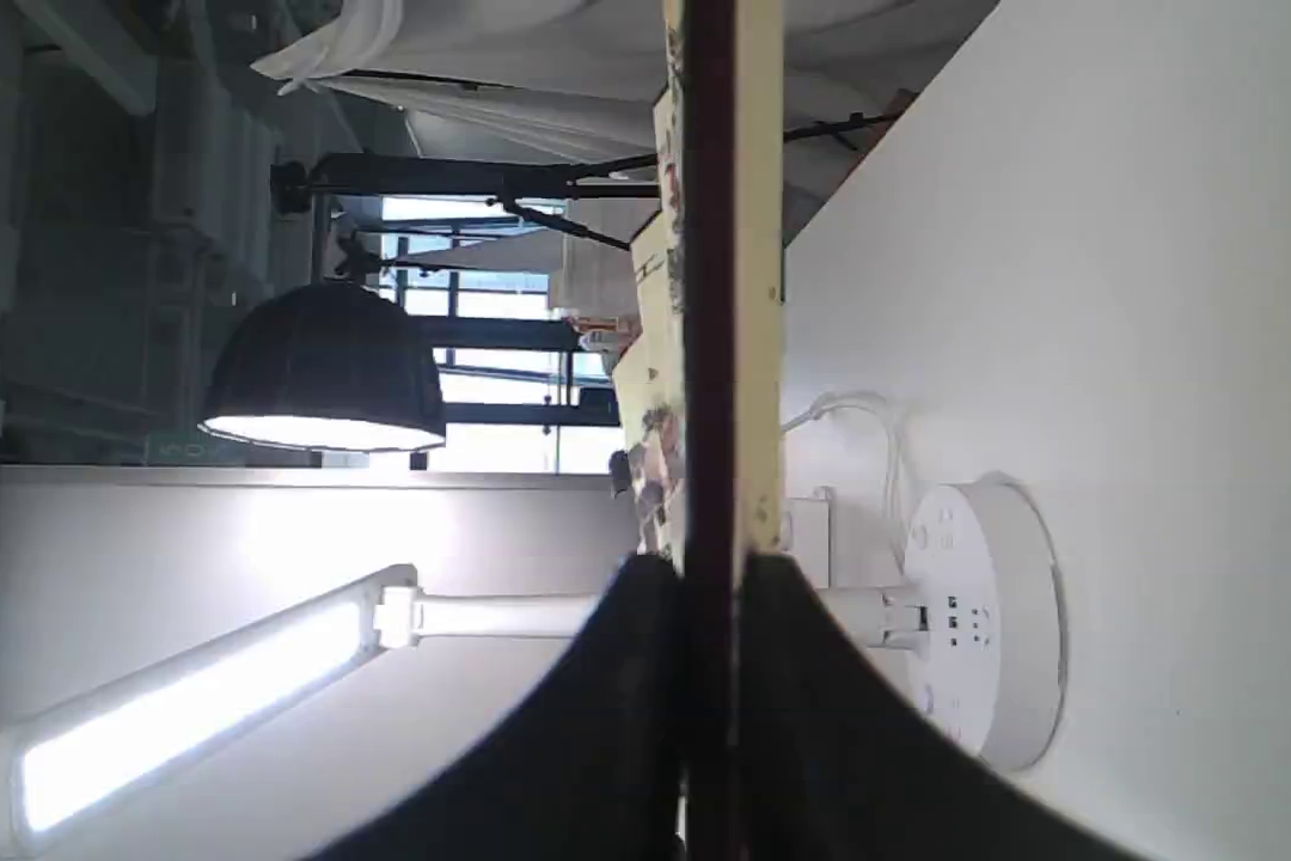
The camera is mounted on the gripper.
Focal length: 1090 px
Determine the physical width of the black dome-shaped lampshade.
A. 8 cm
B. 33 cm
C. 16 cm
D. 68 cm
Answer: D
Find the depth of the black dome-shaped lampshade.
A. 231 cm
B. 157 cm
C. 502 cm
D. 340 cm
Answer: D
